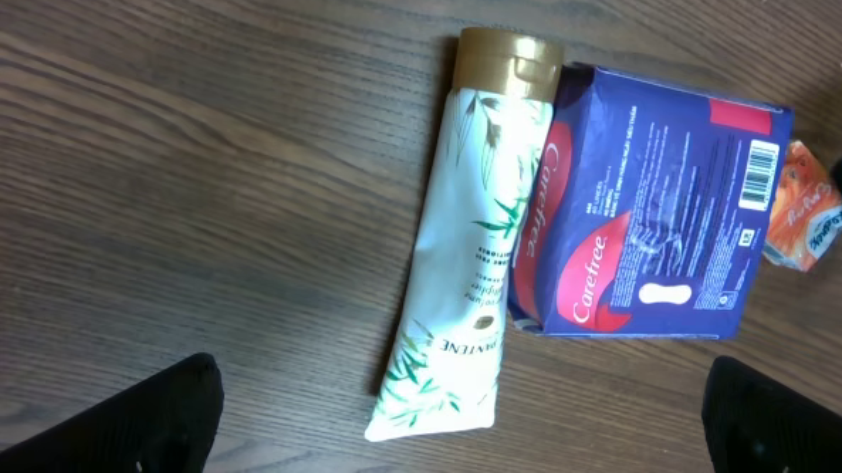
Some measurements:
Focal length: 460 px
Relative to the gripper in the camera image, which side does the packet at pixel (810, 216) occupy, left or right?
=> Right
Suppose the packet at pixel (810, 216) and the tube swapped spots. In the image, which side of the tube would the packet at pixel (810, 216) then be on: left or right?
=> Left
